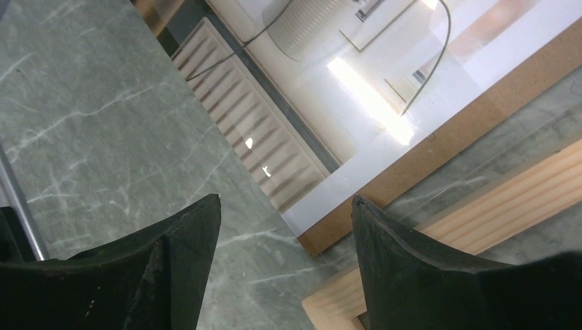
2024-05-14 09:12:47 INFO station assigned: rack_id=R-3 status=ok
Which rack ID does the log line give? R-3
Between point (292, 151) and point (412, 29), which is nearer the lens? point (412, 29)
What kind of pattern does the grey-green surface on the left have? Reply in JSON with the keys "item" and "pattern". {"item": "grey-green surface", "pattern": "marble-like with pale veins"}
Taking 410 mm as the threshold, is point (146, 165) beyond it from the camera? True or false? false
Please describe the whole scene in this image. Two dark gripper fingers reach in from the bottom over a grey-green surface with pale veins. Beyond them is a shiny clear panel with pale items and a thin cord visible, edged by a white strip and a brown strip. A pale wooden piece lies at the lower right, and a dark object with a metallic edge shows at the far left.
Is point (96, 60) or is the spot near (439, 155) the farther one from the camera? point (96, 60)
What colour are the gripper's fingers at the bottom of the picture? Black
